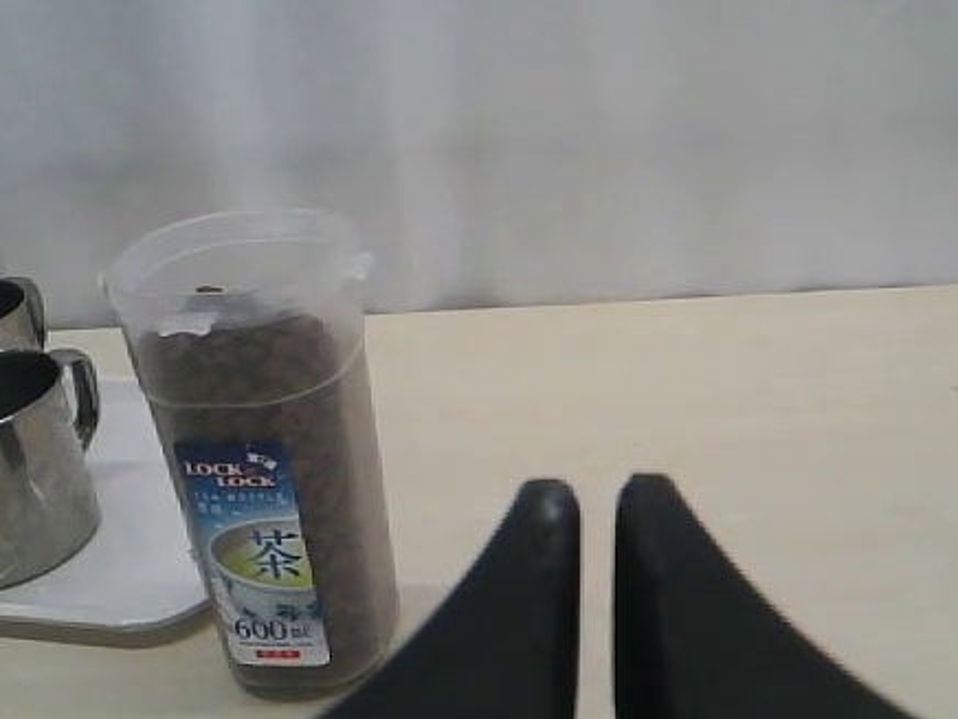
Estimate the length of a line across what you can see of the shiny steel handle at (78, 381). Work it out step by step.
Real size ≈ 4.5 cm
Edges: (68, 349), (96, 433)
Size in the image = √((96 − 68)² + (433 − 349)²) = 89 px
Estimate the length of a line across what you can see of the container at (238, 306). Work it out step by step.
Real size ≈ 7.0 cm
Edges: (174, 483), (372, 418)
Size in the image = √((372 − 174)² + (483 − 418)²) = 208 px
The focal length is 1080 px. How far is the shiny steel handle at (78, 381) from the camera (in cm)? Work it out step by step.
Distance from the camera = focal length × real size / size in the image = 1080 × 4.5 / 89 = 54.6 cm
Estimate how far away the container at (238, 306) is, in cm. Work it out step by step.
Distance from the camera = focal length × real size / size in the image = 1080 × 7.0 / 208 = 36.3 cm
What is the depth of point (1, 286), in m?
0.59
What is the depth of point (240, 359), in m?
0.34
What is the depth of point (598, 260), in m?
0.73
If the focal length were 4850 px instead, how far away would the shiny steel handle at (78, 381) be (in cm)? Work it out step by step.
Distance from the camera = focal length × real size / size in the image = 4850 × 4.5 / 89 = 245.2 cm
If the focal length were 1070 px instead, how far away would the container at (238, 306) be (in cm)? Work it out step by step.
Distance from the camera = focal length × real size / size in the image = 1070 × 7.0 / 208 = 36.0 cm
